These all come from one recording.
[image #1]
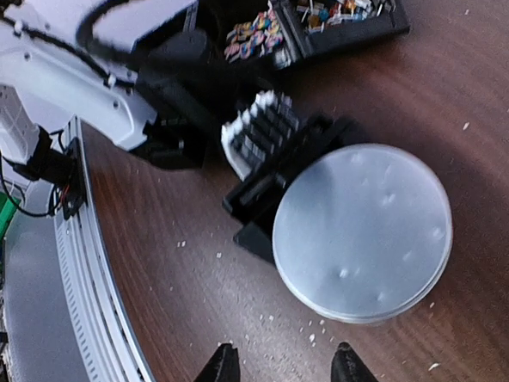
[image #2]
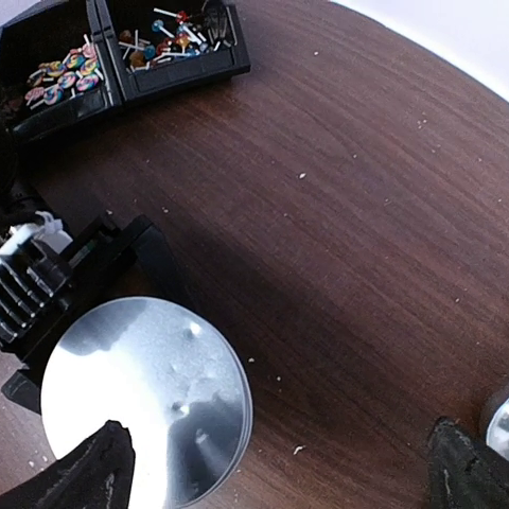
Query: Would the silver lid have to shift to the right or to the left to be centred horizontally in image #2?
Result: right
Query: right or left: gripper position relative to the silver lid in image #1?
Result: left
